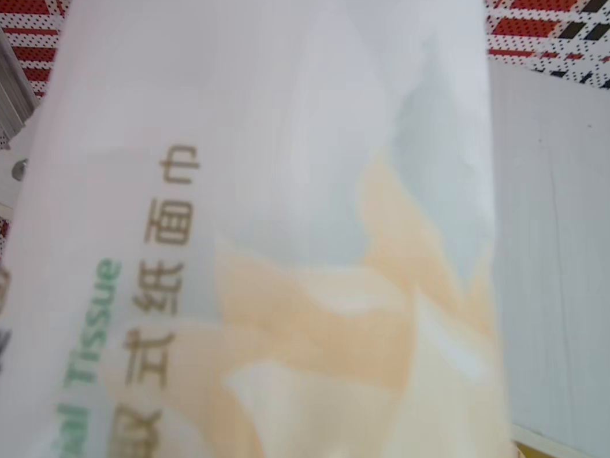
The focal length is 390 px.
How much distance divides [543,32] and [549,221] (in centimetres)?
40.5

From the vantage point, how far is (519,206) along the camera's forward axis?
0.704 ft

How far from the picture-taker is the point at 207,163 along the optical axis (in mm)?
58

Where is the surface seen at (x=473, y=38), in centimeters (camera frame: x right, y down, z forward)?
(2.8, -3.1, 7.3)

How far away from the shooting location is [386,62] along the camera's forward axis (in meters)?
0.068

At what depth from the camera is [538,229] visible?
0.210m

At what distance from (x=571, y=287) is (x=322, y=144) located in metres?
0.177

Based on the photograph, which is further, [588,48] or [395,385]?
[588,48]

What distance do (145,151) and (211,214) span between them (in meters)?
0.014

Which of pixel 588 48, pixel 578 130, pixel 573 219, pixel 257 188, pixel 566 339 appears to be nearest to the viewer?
pixel 257 188

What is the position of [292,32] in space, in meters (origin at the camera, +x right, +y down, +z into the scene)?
(-0.002, -0.031, 0.065)

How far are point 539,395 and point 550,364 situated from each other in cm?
1.4

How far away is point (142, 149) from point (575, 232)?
21.5cm

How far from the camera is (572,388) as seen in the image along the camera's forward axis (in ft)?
0.579

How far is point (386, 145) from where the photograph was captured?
6.5cm

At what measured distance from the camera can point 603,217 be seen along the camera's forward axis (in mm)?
221

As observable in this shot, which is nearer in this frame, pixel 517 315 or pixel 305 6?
pixel 305 6

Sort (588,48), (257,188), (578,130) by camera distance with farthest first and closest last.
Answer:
(588,48)
(578,130)
(257,188)

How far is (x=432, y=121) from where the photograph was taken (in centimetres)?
6.8

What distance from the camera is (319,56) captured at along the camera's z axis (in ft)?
0.214

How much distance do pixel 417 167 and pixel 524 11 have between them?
524mm

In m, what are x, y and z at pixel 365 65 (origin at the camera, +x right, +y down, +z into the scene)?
(0.010, -0.026, 0.067)

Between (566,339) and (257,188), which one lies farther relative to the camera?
(566,339)
